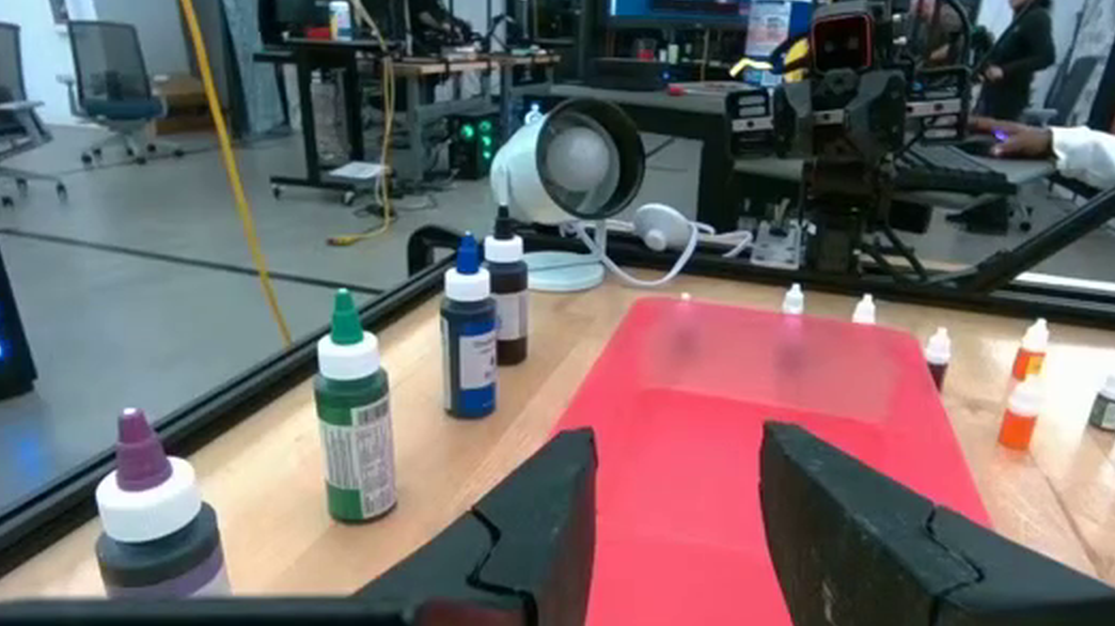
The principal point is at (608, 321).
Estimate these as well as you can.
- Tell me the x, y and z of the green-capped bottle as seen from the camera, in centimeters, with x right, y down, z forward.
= [-11.8, 2.6, 31.9]
